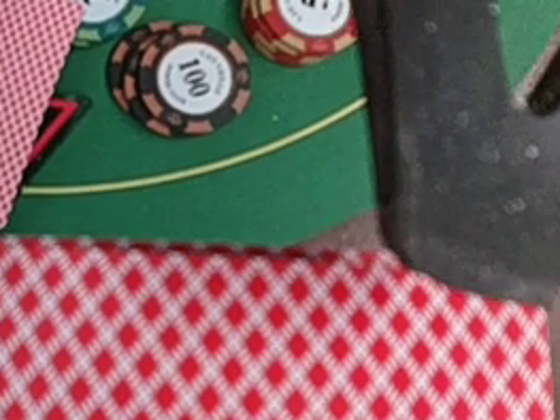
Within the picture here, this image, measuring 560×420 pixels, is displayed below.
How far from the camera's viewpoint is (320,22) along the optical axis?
0.256 meters

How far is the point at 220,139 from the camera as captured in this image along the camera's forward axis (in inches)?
10.40

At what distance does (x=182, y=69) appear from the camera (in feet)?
0.830

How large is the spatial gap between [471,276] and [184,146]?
21.4 cm

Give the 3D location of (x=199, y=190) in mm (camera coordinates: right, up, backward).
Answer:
(-29, 7, -262)

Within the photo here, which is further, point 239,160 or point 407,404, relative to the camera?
point 239,160

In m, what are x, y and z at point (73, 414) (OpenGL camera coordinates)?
(-0.018, -0.018, -0.058)

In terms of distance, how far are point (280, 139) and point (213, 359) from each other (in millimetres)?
209

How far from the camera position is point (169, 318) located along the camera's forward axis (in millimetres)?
64

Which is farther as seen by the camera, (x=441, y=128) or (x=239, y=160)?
(x=239, y=160)

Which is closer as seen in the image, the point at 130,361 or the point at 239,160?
the point at 130,361

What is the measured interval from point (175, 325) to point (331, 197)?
0.210 meters

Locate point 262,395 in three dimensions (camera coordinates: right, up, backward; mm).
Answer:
(-1, -16, -61)

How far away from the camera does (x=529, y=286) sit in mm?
57

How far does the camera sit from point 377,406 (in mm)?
62

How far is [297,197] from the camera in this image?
0.268 metres

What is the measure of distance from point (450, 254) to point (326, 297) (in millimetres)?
15

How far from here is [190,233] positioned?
260mm

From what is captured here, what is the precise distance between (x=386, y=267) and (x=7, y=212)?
0.200 m

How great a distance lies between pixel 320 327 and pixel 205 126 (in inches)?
7.68

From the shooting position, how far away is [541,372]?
0.218 ft
